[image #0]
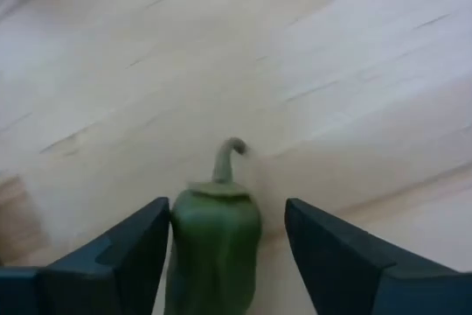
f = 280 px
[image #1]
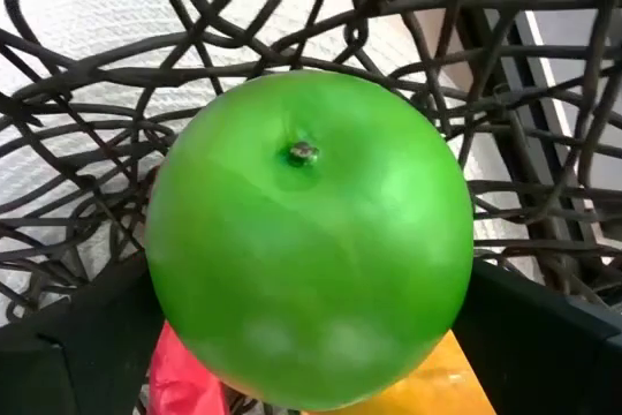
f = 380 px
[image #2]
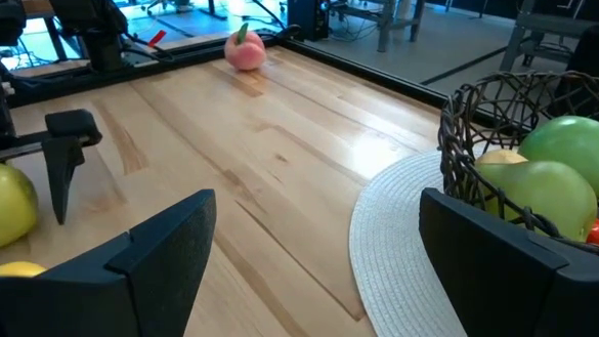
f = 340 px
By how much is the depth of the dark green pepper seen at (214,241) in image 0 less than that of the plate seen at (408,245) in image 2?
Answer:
20.0 centimetres
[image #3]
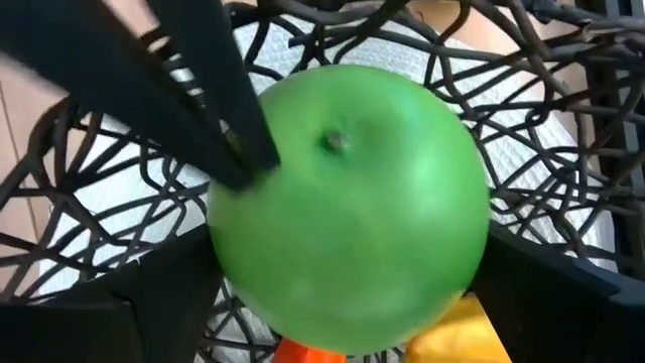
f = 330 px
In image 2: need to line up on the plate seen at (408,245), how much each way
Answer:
right: 9.2 centimetres / down: 12.7 centimetres
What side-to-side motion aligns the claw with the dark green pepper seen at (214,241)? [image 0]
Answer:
left: 0.6 centimetres
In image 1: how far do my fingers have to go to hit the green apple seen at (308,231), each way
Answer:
left: 0.5 centimetres / up: 2.8 centimetres / back: 3.3 centimetres
